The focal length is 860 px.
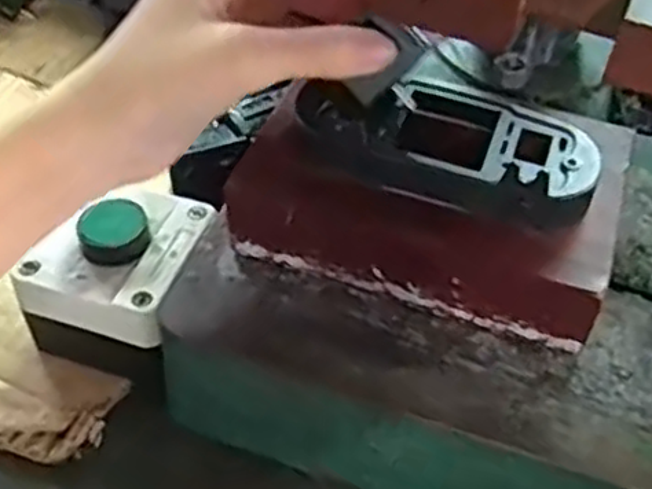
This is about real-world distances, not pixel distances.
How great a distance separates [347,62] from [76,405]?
18.6 cm

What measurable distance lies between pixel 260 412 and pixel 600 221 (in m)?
0.150

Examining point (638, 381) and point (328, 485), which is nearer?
point (638, 381)

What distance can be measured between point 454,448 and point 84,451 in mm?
154

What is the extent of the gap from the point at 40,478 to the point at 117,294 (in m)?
0.083

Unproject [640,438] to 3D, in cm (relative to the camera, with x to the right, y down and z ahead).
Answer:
(11.0, 6.8, 30.1)

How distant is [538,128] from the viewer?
0.331m

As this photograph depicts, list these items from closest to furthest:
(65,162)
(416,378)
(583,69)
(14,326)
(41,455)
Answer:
(65,162) → (416,378) → (41,455) → (14,326) → (583,69)

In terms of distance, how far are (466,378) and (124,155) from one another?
0.145 metres

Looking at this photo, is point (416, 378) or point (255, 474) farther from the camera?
point (255, 474)

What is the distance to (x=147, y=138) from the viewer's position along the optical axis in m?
0.288

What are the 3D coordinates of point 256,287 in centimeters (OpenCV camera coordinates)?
(-2.7, 1.7, 33.8)

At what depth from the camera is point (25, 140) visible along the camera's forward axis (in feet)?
0.911

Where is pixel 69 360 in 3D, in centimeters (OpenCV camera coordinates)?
(-11.4, 5.2, 38.2)

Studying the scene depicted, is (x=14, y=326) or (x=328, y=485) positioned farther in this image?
(x=14, y=326)

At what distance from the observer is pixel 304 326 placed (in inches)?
12.72

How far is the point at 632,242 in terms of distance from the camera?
367 millimetres

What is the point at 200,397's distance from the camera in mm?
347

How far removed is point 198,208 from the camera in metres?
0.376

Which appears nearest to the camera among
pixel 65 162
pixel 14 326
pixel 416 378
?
pixel 65 162

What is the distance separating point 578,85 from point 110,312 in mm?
258

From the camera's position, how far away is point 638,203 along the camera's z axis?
1.248ft

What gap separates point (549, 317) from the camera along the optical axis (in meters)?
0.316
